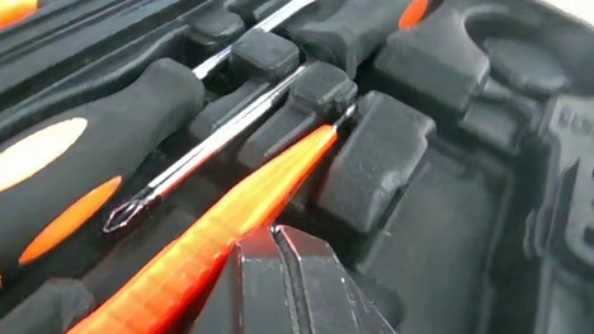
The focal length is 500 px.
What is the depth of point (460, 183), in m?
0.16
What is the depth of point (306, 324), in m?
0.06
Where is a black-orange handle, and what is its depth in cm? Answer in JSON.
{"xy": [389, 4], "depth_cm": 18.0}
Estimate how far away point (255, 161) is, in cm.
13.0
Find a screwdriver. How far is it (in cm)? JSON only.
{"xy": [19, 198], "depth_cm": 9.8}
